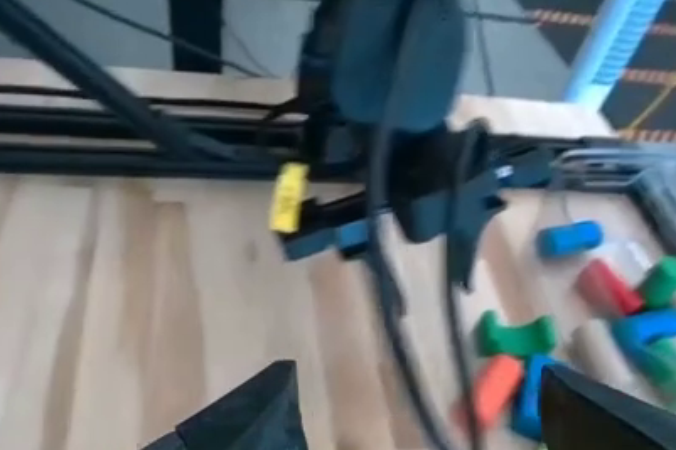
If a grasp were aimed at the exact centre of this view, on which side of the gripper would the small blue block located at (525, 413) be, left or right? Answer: Right.
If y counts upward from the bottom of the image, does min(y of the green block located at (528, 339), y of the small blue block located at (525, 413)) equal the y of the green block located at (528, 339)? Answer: No.
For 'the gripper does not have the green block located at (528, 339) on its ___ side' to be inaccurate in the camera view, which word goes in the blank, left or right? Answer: Right.
